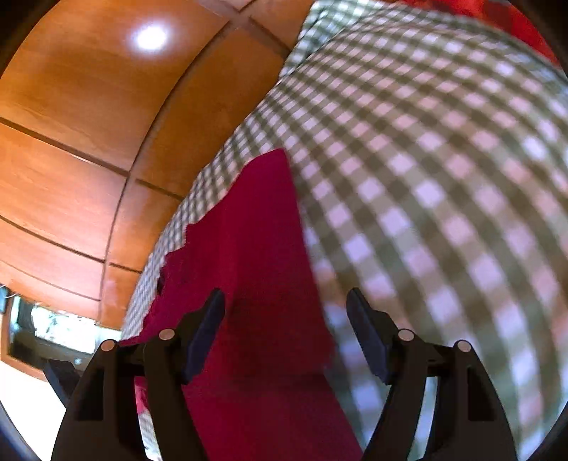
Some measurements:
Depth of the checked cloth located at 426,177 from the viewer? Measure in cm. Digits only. 11.2
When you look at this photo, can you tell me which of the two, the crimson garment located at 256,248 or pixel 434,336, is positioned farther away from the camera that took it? crimson garment located at 256,248
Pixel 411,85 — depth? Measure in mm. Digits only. 132
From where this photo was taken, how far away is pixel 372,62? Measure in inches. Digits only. 6.6
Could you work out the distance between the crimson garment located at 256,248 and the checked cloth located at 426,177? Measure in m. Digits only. 0.140
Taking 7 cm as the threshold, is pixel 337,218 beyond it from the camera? yes
